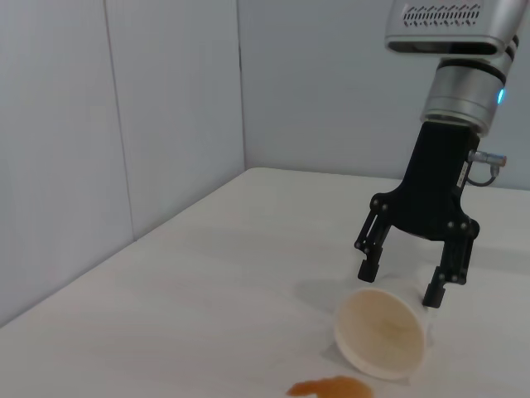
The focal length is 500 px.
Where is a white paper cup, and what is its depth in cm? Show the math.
Position in the image: (382, 321)
Opposite edges: (378, 377), (384, 278)
Apparent span = sqrt((384 - 378)**2 + (377 - 278)**2) = 99 px
Physical span ~ 7.9 cm
Distance from the camera = focal length * physical span / apparent span = 500 * 7.9 / 99 = 39.9 cm
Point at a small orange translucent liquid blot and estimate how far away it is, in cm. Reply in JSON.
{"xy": [341, 385], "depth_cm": 39.6}
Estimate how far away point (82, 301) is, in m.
0.52
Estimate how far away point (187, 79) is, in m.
0.76
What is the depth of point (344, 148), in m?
0.92
